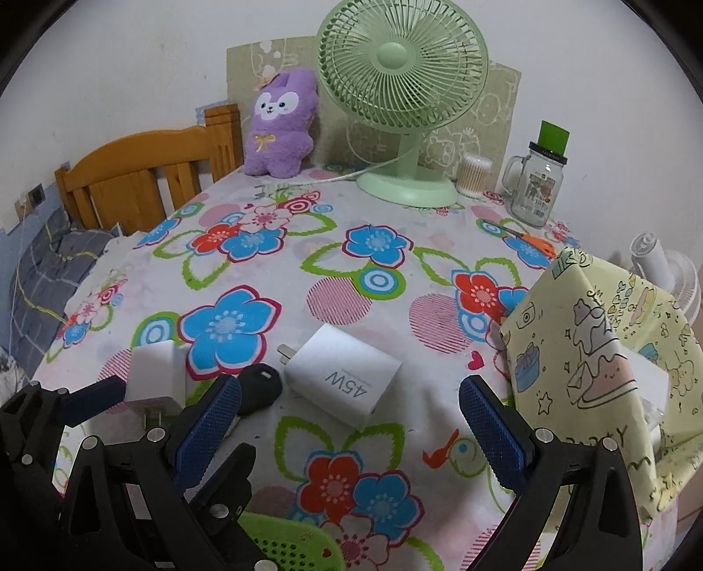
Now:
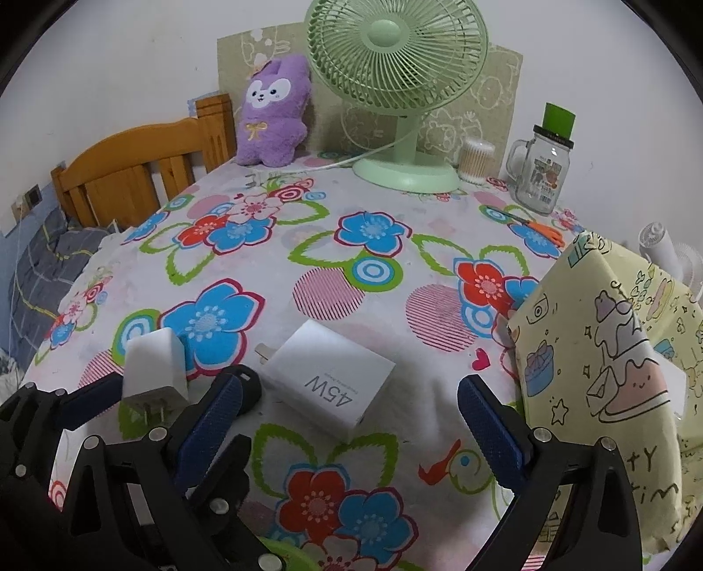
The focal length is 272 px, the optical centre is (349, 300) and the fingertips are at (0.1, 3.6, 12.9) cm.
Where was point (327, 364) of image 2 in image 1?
[343, 362]
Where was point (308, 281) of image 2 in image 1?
[320, 289]
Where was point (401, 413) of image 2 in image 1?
[406, 405]
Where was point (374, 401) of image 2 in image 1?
[384, 394]
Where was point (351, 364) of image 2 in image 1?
[364, 362]
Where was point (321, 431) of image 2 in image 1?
[337, 422]
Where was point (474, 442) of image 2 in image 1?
[470, 432]
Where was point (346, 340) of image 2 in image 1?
[359, 341]
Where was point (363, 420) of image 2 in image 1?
[375, 410]
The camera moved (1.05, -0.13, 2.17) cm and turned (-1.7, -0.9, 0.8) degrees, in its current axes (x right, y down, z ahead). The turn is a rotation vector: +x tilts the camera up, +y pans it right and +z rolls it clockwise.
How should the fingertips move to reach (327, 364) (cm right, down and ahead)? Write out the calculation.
In image 1: (343, 362)
Lens distortion: small
Corrected for the turn = (343, 362) rotated by (1.7, 0.9, -0.8) degrees = (348, 354)
Parallax in x = 348 − 327 = 21 px
Pixels from centre = 348 − 349 = -1 px
Depth = (focal length × move right − pixels from centre × move ahead) / parallax = (272 × 1.05 − (-1) × 2.17) / 21 = (285.6 − (-2.17)) / 21 = 287.77 / 21 = 13.7 cm
Right of the camera = (x − centre x) × depth / focal length = (327 − 349) × 13.7 / 272 = -1.1 cm
Down from the camera = (y − centre y) × depth / focal length = (364 − 300) × 13.7 / 272 = 3.2 cm
From the fingertips = (right, down, depth) − fingertips = (-1.1, 3.2, 13.7) − (0.1, 3.6, 12.9) = (-1.2, -0.4, 0.8) cm
Would closing now pinch that exact spot? maybe
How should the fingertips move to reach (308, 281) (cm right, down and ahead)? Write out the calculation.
In image 1: (320, 289)
Lens distortion: small
Corrected for the turn = (320, 289) rotated by (1.7, 0.9, -0.8) degrees = (324, 281)
Parallax in x = 324 − 308 = 16 px
Pixels from centre = 324 − 349 = -25 px
Depth = (focal length × move right − pixels from centre × move ahead) / parallax = (272 × 1.05 − (-25) × 2.17) / 16 = (285.6 − (-54.25)) / 16 = 339.85 / 16 = 21.2 cm
Right of the camera = (x − centre x) × depth / focal length = (308 − 349) × 21.2 / 272 = -3.2 cm
Down from the camera = (y − centre y) × depth / focal length = (281 − 300) × 21.2 / 272 = -1.5 cm
From the fingertips = (right, down, depth) − fingertips = (-3.2, -1.5, 21.2) − (0.1, 3.6, 12.9) = (-3.3, -5.1, 8.3) cm
Would closing now pinch that exact spot? no
